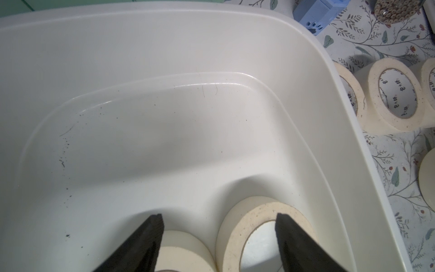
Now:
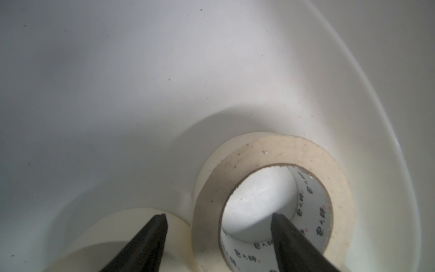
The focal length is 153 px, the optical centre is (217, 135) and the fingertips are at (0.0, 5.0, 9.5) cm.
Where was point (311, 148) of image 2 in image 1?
[299, 215]
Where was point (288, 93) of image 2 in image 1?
[287, 177]
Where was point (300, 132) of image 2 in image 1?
[292, 203]
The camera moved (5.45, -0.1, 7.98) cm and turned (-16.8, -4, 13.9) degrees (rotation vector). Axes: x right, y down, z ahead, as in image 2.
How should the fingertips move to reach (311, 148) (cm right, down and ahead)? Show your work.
Same point in image 1: (299, 215)
Lens distortion: small
Corrected for the turn = (299, 215) rotated by (16.8, 4, -13.9) degrees = (317, 145)
Parallax in x = 317 - 311 = 6 px, too small to triangulate
Estimated depth ~ 9.8 cm
Right of the camera = (x - centre x) * depth / focal length = (311 - 217) * 9.8 / 153 = 6.0 cm
Down from the camera = (y - centre y) * depth / focal length = (148 - 135) * 9.8 / 153 = 0.8 cm
From the fingertips = (right, down, depth) - fingertips = (6.0, 0.8, 9.8) - (0.0, 5.0, 9.5) = (6.0, -4.2, 0.3) cm
If I closed now, would that point be between the fingertips? no
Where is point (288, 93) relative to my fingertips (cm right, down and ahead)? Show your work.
Same point in image 1: (287, 177)
Lens distortion: small, but non-square pixels can throw off triangulation
Estimated depth ~ 13.1 cm
Right of the camera ~ 6.2 cm
Down from the camera ~ -3.4 cm
From the fingertips = (right, down, depth) - fingertips = (6.2, -3.4, 13.1) - (0.0, 5.0, 9.5) = (6.2, -8.4, 3.6) cm
If I closed now, would that point be between the fingertips? no
